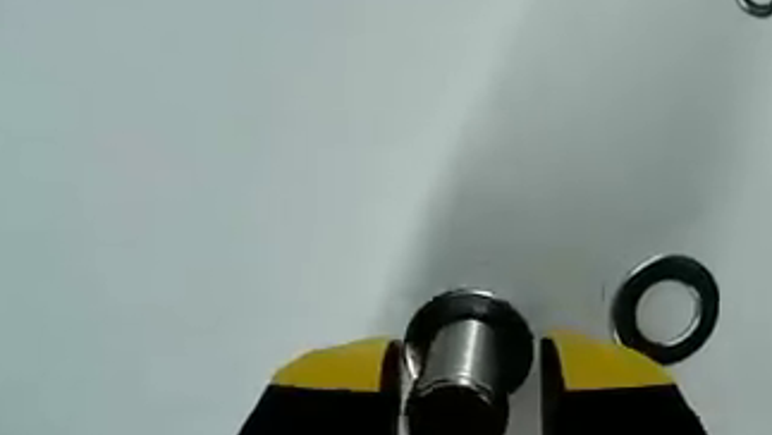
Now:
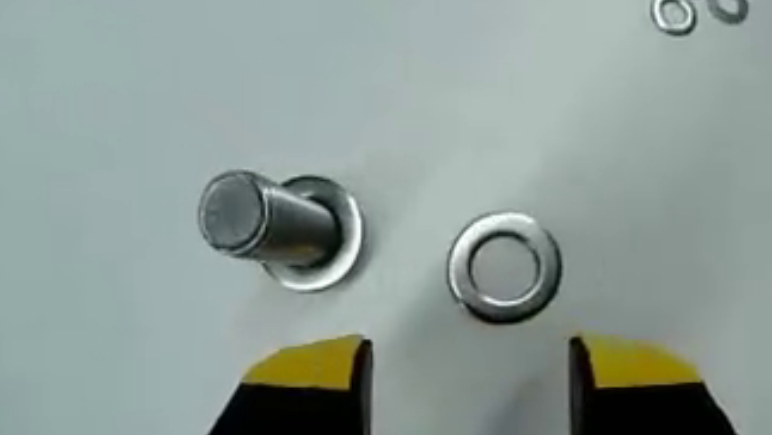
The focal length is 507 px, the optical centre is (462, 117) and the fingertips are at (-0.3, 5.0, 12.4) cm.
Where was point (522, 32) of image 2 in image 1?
[618, 50]
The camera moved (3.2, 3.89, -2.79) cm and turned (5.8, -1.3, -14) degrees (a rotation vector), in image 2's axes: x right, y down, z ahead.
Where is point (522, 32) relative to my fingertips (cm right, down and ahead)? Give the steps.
In image 1: (618, 50)
Lens distortion: small
Corrected for the turn = (618, 50) rotated by (-5.8, 1.3, 14) degrees = (635, 142)
Parallax in x = 635 - 522 = 113 px
Pixels from centre = 635 - 462 = 173 px
Depth = (focal length × move right - pixels from centre × move ahead) / parallax = (507 × 3.2 - 173 × (-2.79)) / 113 = (1622.4 - (-482.67)) / 113 = 2105.07 / 113 = 18.6 cm
Right of the camera = (x - centre x) × depth / focal length = (522 - 462) × 18.6 / 507 = 2.2 cm
Down from the camera = (y - centre y) × depth / focal length = (32 - 117) × 18.6 / 507 = -3.1 cm
Offset = (right, down, depth) - fingertips = (2.2, -3.1, 18.6) - (-0.3, 5.0, 12.4) = (2.5, -8.1, 6.2) cm
Between the fingers? no
